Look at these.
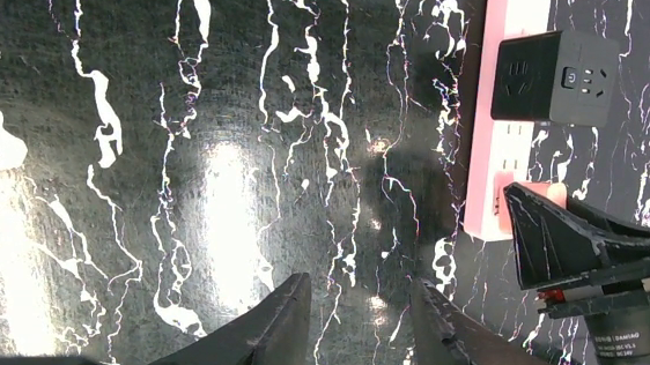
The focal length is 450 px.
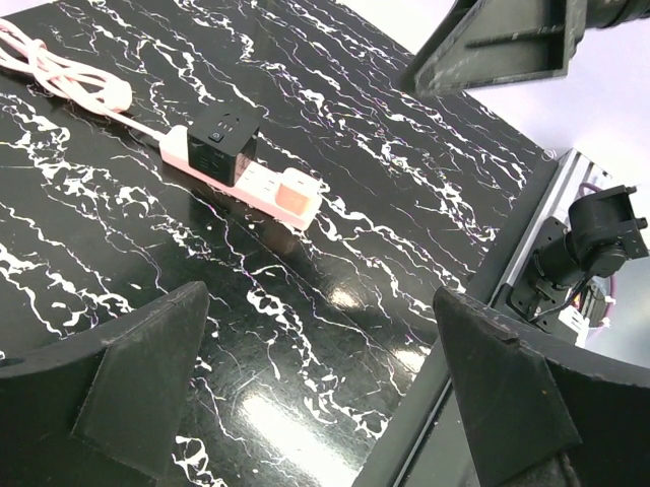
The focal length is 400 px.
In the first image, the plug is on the right.
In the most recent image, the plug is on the left.
